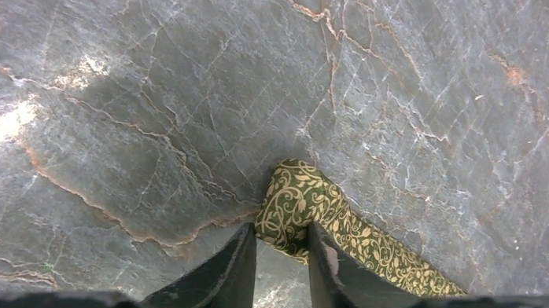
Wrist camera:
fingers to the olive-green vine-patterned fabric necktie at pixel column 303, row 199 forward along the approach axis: 1 centimeter
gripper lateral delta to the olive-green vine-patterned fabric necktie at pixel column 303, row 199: Right: 1 centimeter
